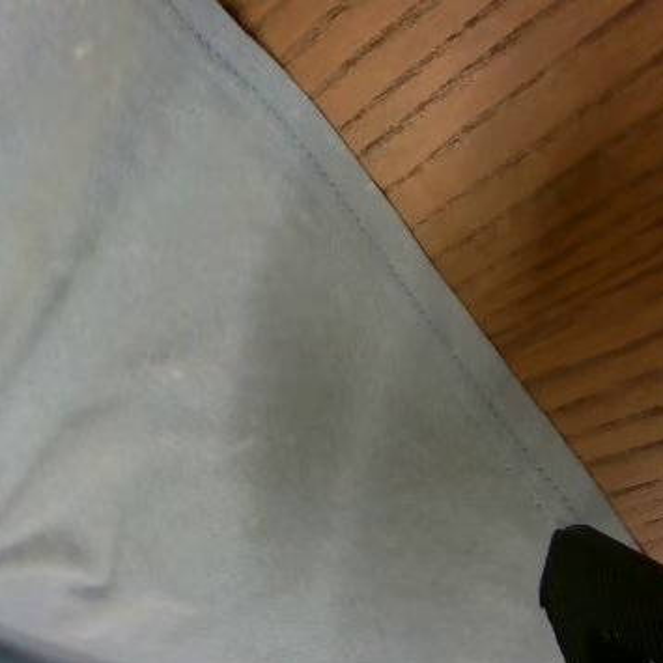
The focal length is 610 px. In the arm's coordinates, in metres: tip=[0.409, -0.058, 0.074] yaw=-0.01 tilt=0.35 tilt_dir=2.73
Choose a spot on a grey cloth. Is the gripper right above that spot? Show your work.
Grey cloth: pixel (70, 320)
Where the gripper would land: (356, 378)
Gap right in the image ≈ -0.094 m
Gap up in the image ≈ 0.008 m
Image right, in the arm's axes = (cos(yaw), sin(yaw)) = (cos(-0.01), sin(-0.01)) = (1.000, -0.010)
Image up, in the arm's axes = (-sin(yaw), cos(yaw)) = (0.010, 1.000)
Move = gap right × image right + gap up × image up = -0.094 × (1.000, -0.010) + 0.008 × (0.010, 1.000) = (-0.094, 0.009) m
Goal = tip + move = (0.409, -0.058) + (-0.094, 0.009) = (0.315, -0.049) m
Distance to move = √((-0.094)² + 0.009²) = 0.094 m
Lined up (within 0.02 m)? 0.094 ≥ 0.02, so no
